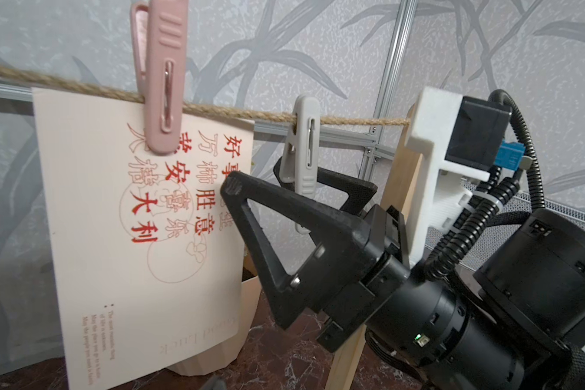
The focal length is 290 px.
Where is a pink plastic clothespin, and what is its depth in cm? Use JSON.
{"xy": [157, 21], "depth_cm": 11.2}
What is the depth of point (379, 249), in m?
0.14
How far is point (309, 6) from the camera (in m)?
0.61
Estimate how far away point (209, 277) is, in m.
0.18
